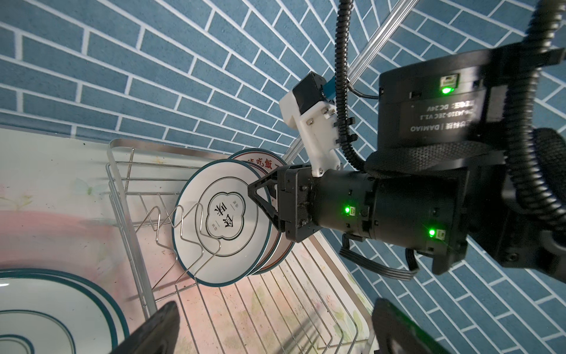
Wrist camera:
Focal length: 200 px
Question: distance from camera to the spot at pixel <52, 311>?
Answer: 19.8 cm.

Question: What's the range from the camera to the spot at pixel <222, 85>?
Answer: 47.3 cm.

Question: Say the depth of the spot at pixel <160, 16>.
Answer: 32.7 cm.

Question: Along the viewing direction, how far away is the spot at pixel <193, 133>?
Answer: 53.1 cm.

